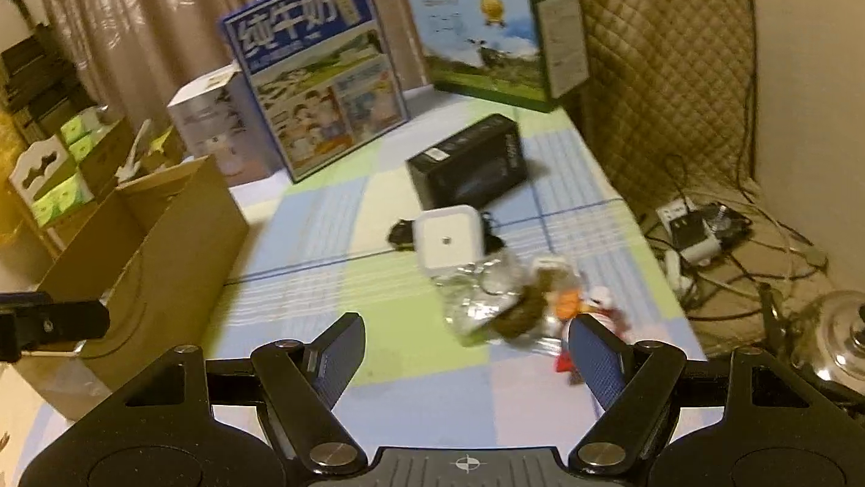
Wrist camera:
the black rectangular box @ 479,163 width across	0.086 meters
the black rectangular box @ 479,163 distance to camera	0.498 meters
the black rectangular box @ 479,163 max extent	0.132 meters
